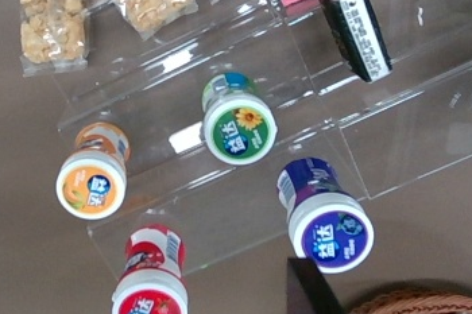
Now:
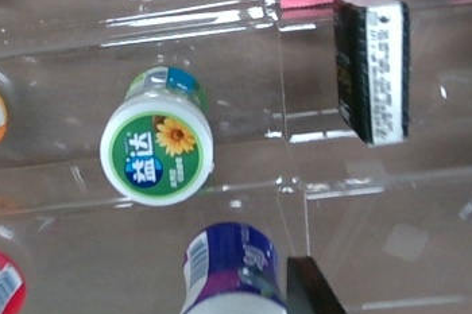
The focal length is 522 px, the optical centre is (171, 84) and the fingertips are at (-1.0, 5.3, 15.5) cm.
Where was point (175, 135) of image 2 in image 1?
[248, 117]
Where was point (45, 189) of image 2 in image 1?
[167, 180]
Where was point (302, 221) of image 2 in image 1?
[344, 144]
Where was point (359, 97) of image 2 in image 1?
[353, 55]
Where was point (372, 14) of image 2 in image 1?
[344, 3]
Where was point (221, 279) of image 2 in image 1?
[304, 191]
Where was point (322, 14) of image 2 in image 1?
[313, 3]
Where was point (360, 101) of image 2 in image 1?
[355, 57]
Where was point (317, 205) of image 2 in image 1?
[350, 130]
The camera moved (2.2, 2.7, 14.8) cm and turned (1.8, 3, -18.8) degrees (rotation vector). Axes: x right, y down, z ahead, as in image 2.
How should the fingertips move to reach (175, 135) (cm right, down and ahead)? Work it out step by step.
In image 1: (248, 117)
Lens distortion: small, but the shift is too small to rely on once the turn is undone
Depth ~ 24.9 cm
Right of the camera = (x - centre x) * depth / focal length = (175 - 171) * 24.9 / 522 = 0.2 cm
Down from the camera = (y - centre y) * depth / focal length = (135 - 84) * 24.9 / 522 = 2.4 cm
Offset = (right, down, depth) - fingertips = (0.2, 2.4, 24.9) - (-1.0, 5.3, 15.5) = (1.2, -2.9, 9.4) cm
Would closing now pinch that exact spot? no
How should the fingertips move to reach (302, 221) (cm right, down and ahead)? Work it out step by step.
In image 1: (344, 144)
Lens distortion: small, but the shift is too small to rely on once the turn is undone
Depth ~ 28.4 cm
Right of the camera = (x - centre x) * depth / focal length = (302 - 171) * 28.4 / 522 = 7.1 cm
Down from the camera = (y - centre y) * depth / focal length = (221 - 84) * 28.4 / 522 = 7.5 cm
Offset = (right, down, depth) - fingertips = (7.1, 7.5, 28.4) - (-1.0, 5.3, 15.5) = (8.1, 2.2, 12.9) cm
Would closing now pinch that exact spot? no
